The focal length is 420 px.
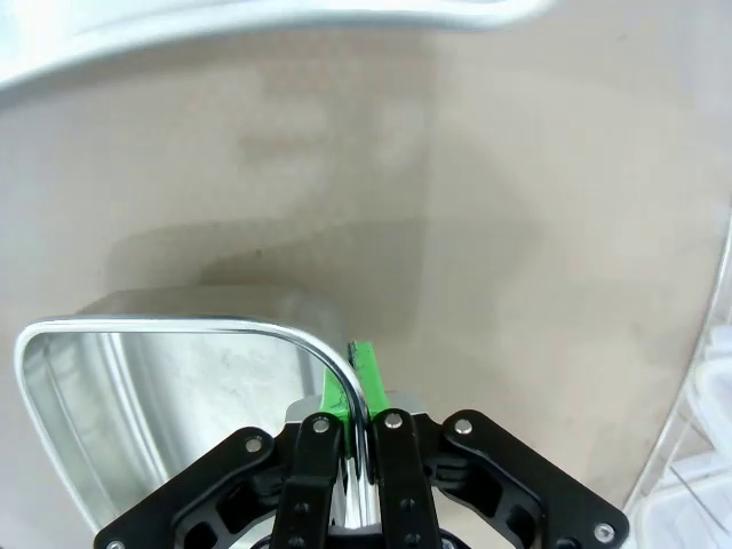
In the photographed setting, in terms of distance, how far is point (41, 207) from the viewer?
0.17m

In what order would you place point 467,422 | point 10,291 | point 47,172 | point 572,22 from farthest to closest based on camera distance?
1. point 10,291
2. point 47,172
3. point 572,22
4. point 467,422

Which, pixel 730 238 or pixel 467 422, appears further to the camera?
pixel 730 238

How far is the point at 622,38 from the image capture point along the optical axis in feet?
0.48

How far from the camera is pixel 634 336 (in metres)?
0.19

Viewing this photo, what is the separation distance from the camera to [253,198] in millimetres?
170

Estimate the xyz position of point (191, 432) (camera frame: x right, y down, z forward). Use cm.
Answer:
(-9.3, 7.9, 19.4)

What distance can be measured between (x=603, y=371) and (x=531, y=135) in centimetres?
12.9

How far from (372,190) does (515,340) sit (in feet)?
0.32

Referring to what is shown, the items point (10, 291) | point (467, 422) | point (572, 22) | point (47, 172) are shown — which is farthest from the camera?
point (10, 291)

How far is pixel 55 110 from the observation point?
0.503 ft

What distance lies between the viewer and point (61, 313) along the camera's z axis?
7.44 inches

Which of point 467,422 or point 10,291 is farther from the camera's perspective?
point 10,291

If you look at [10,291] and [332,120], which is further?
[10,291]

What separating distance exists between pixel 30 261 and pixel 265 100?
16.4cm

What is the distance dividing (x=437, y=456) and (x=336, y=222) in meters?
0.11

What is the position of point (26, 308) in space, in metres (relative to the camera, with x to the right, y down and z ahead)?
(-0.206, 0.016, 0.189)

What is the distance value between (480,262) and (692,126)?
13.9 cm

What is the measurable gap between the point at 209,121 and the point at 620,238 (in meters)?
0.20

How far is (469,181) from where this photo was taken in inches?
6.58

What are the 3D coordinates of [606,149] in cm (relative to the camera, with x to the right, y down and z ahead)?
(10.8, -6.0, 16.2)

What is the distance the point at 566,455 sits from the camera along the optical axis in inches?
8.40

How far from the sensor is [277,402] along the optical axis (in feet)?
0.61
